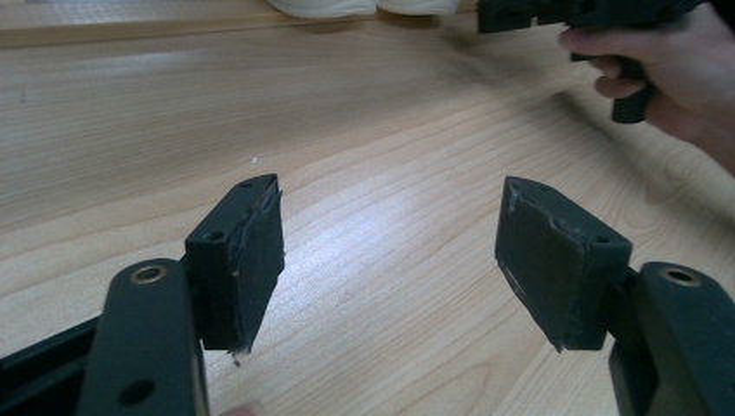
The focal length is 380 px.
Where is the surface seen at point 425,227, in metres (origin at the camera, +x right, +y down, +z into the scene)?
(0.031, 0.010, 0.200)

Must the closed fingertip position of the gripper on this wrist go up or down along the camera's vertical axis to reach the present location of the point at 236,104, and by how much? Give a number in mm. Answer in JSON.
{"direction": "up", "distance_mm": 53}

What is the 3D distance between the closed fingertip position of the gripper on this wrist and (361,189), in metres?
0.094

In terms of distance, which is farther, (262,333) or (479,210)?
(479,210)

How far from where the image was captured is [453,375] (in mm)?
157

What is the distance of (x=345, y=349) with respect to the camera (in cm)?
15.0

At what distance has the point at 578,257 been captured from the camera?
0.077 metres

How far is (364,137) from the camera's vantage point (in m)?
0.225

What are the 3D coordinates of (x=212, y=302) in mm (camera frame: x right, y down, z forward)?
(-32, 19, 77)

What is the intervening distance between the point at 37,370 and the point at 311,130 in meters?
0.171

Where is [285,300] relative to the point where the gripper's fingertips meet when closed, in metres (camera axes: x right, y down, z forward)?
(-0.038, 0.042, 0.046)

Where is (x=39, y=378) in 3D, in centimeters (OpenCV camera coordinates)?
(-5.3, 2.8, 6.0)

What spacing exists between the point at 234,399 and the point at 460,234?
13.3 cm

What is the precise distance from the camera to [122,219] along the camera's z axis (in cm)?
15.1

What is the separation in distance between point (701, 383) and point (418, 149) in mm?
196

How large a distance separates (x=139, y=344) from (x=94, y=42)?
21.4 centimetres

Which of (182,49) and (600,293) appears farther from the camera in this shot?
(182,49)

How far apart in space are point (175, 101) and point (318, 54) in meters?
0.105

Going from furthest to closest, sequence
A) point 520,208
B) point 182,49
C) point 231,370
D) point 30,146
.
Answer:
1. point 182,49
2. point 30,146
3. point 231,370
4. point 520,208

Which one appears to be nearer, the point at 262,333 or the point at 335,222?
the point at 262,333

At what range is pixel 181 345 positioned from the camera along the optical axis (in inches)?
2.21

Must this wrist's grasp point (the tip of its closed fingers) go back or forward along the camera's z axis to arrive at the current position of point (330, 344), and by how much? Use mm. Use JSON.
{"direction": "forward", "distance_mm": 41}

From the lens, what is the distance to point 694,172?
1.114 ft

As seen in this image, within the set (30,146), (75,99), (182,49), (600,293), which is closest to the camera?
(600,293)

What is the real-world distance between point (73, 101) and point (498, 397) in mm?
234

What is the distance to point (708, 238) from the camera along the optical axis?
0.927 feet

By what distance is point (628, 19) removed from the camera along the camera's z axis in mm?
249
